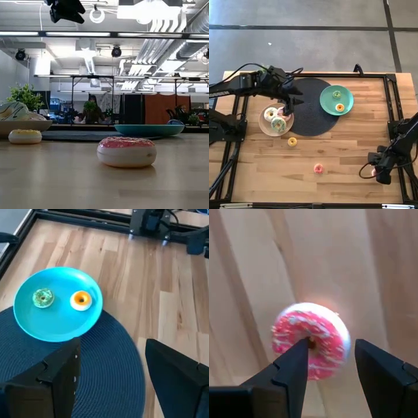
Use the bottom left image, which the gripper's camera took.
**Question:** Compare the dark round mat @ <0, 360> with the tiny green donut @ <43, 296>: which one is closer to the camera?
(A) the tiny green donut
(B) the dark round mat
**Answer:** (B) the dark round mat

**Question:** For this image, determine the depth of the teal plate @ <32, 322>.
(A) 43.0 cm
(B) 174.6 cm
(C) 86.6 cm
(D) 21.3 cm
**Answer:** (A) 43.0 cm

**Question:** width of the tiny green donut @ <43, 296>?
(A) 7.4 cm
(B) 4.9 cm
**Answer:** (B) 4.9 cm

